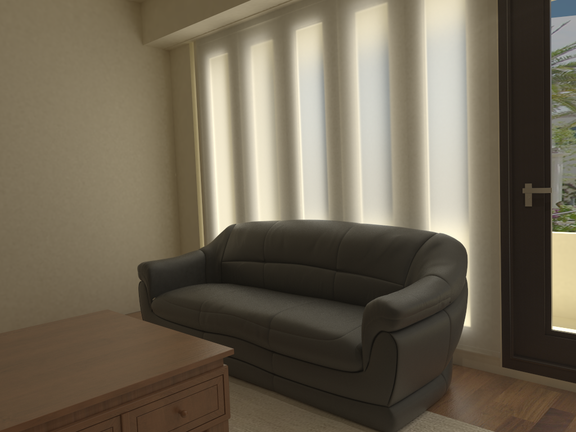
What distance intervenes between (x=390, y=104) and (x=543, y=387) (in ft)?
6.38

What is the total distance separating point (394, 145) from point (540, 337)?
147 cm

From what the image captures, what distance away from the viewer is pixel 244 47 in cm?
429

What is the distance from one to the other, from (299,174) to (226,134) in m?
0.97

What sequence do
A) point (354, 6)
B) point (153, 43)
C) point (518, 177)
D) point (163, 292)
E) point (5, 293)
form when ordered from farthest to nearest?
point (153, 43)
point (5, 293)
point (163, 292)
point (354, 6)
point (518, 177)

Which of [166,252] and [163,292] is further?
[166,252]

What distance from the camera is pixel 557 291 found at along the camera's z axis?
2797mm

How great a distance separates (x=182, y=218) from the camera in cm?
517

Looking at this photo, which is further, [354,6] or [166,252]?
[166,252]

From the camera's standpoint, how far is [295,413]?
2606mm

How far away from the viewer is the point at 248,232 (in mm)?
3902

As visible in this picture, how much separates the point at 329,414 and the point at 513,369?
1.18 metres

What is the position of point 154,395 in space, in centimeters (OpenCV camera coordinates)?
(-52, 70, 195)

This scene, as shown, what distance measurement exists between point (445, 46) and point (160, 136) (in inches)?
119

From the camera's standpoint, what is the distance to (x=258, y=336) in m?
2.87

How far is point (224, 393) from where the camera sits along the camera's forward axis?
2209 millimetres

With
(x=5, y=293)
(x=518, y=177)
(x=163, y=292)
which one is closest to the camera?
(x=518, y=177)

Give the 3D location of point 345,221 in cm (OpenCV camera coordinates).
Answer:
(43, 4, 369)

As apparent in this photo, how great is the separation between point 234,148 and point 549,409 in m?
3.10

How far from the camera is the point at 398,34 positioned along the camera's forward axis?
10.7ft

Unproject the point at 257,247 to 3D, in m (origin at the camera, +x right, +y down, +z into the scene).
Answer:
(-0.23, 0.23, 3.75)

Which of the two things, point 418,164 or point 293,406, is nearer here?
point 293,406

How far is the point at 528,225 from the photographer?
285 cm
